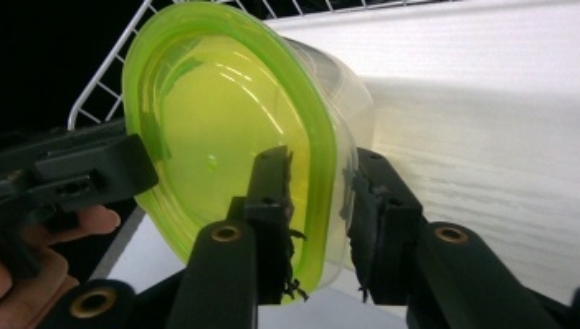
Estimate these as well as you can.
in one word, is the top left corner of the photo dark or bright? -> dark
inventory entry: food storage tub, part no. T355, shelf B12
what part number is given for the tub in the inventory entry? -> part no. T355
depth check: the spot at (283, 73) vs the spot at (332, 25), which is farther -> The spot at (332, 25) is the more distant one.
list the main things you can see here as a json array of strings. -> ["plastic container with lid", "black gripper jaws", "wire rack", "human fingers", "white surface"]
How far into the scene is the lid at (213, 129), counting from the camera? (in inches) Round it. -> Roughly 5 in.
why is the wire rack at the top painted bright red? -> it isn't red, the wire rack is white.
